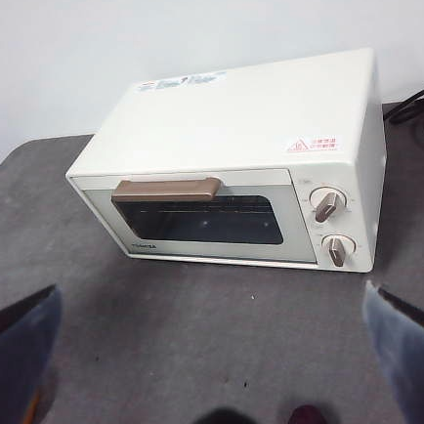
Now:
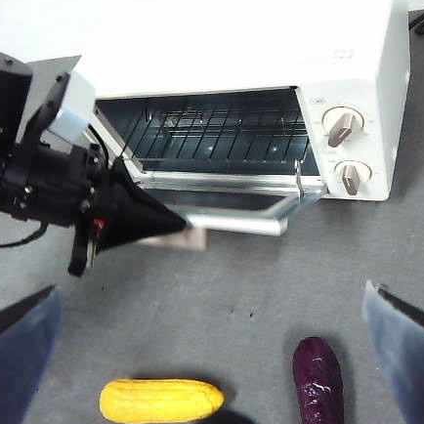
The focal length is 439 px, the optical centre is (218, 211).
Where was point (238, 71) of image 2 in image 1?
[234, 155]
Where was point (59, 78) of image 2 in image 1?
moved
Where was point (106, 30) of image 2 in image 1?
[114, 116]
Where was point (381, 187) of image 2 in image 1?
[365, 259]
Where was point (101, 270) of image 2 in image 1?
[95, 339]
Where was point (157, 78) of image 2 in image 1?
[161, 159]
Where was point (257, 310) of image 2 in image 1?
[251, 379]
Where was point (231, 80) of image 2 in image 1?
[228, 162]
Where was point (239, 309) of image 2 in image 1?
[233, 378]
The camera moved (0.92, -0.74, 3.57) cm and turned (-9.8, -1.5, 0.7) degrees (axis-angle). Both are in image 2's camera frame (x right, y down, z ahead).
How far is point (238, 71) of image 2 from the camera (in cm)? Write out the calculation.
In image 1: (234, 155)
Lens distortion: small
With the camera's turn undone = (234, 155) rotated by (9.8, 1.5, -0.7) degrees = (245, 76)
Parallax in x = 245 - 238 = 7 px, too small to triangulate
Estimated depth: about 41.3 cm
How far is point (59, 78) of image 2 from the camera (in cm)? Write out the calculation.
In image 1: it moved, so can't triangulate
Estimated depth: about 36.6 cm
